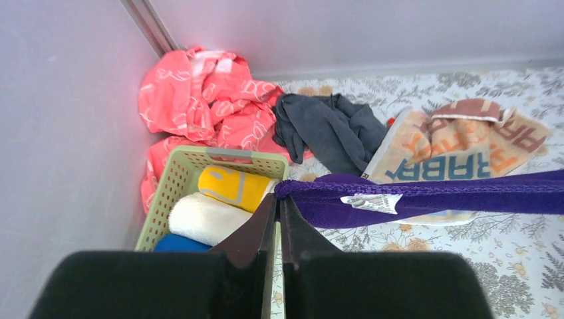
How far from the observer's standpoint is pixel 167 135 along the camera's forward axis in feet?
1.904

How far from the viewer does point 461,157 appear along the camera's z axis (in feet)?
1.494

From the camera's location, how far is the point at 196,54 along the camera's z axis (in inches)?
22.06

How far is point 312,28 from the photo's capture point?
522 millimetres

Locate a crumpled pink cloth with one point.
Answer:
[200,100]

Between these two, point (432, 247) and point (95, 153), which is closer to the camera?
point (95, 153)

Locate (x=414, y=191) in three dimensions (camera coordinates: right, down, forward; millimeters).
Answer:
(64, 15, 140)

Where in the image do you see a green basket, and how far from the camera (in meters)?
(169, 193), 0.484 meters

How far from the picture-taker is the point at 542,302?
39.9 cm

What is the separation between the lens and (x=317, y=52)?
57.2 centimetres

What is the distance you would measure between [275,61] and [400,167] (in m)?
0.333

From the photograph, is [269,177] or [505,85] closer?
[269,177]

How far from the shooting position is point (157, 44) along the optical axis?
55.1cm

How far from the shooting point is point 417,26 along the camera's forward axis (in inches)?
19.99

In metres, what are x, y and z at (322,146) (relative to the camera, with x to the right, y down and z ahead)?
(0.068, -0.027, 0.502)

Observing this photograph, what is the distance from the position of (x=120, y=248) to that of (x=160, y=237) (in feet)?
0.209

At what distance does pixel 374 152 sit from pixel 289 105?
0.568ft

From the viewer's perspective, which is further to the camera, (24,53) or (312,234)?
(24,53)

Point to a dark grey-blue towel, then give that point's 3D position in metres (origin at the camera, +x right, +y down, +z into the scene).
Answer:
(333, 129), at (0.086, -0.055, 0.490)

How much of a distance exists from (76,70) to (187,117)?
0.162 m
